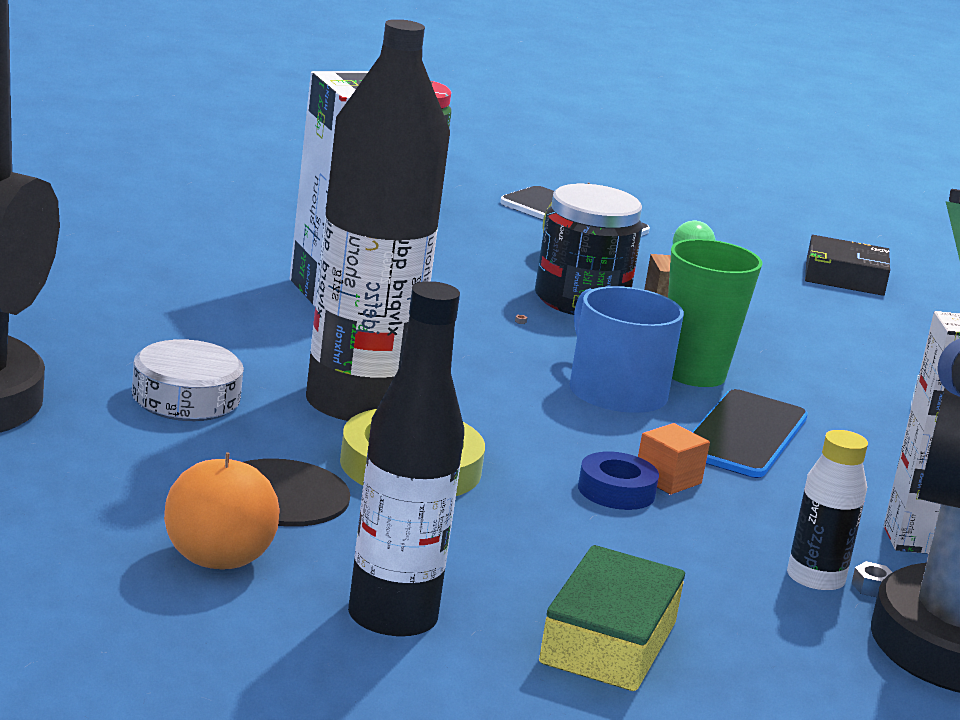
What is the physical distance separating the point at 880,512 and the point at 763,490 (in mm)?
92

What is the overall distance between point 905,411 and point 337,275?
0.53m

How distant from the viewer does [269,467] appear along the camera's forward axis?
1536mm

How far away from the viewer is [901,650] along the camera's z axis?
1.39m

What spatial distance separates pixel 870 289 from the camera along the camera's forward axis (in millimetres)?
2067

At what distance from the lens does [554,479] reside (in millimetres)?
1590

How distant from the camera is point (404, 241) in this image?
5.189 feet

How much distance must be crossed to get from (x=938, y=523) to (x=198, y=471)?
49.6 cm

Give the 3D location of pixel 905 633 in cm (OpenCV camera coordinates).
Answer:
(28.4, 18.2, 138.4)

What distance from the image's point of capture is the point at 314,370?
1.64 meters

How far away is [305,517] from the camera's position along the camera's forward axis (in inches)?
57.96

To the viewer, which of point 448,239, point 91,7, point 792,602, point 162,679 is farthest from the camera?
point 91,7

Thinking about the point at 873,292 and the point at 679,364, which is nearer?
the point at 679,364

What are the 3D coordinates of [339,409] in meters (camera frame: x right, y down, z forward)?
(-0.111, 0.039, 1.635)

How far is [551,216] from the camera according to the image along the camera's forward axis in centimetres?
189.7

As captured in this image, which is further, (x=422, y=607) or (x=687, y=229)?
(x=687, y=229)

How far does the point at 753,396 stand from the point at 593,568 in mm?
432
